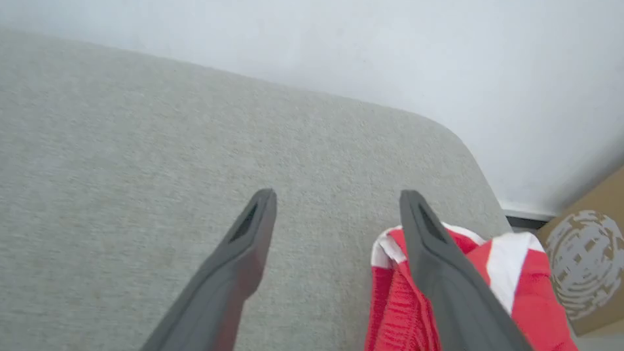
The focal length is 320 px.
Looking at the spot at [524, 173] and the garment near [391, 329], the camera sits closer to the garment near [391, 329].
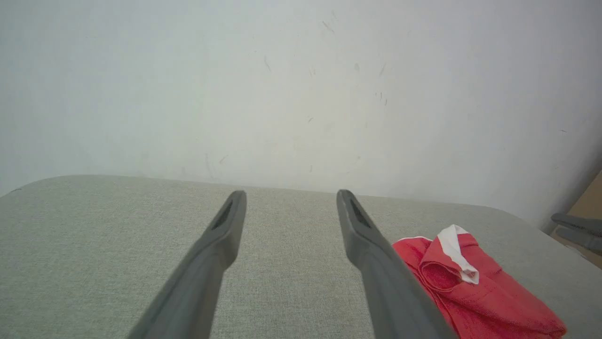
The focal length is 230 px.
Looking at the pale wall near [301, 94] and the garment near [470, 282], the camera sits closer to the garment.
